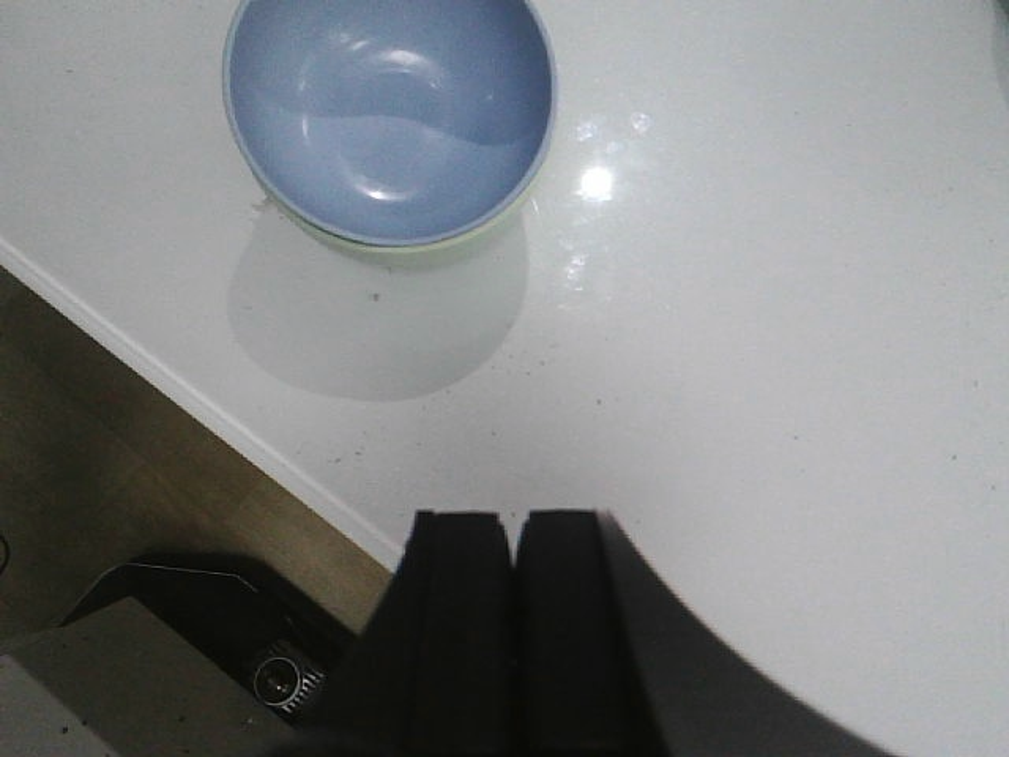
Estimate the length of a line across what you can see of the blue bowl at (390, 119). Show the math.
True size ≈ 13.3 cm
Opposite edges: (230, 123), (549, 123)
Apparent size = 549 − 230 = 319 px
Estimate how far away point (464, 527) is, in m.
0.11
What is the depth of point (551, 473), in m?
0.35
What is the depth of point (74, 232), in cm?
38.1
